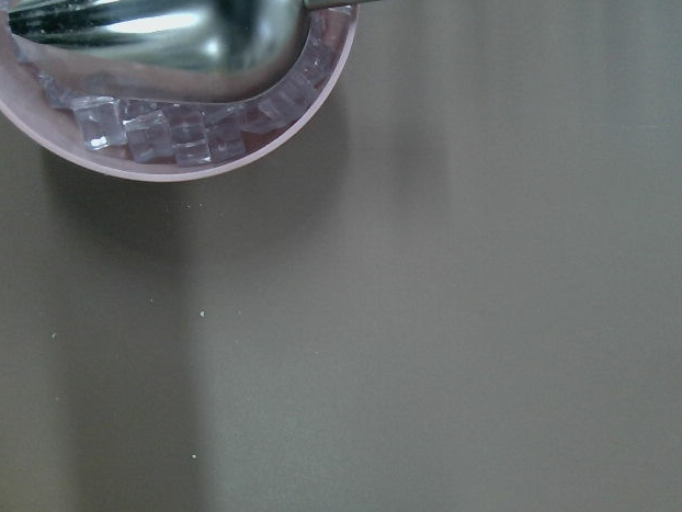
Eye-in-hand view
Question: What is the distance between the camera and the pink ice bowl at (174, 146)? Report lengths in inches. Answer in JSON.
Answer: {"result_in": 11.7}

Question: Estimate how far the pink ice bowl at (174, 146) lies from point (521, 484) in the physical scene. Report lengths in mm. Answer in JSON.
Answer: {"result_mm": 340}

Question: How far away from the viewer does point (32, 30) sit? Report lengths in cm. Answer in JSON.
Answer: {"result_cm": 24.8}

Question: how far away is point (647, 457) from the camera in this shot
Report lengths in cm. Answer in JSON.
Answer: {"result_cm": 38.9}

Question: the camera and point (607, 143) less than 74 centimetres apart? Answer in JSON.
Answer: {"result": true}

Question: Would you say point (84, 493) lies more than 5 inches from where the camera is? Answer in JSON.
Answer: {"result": true}

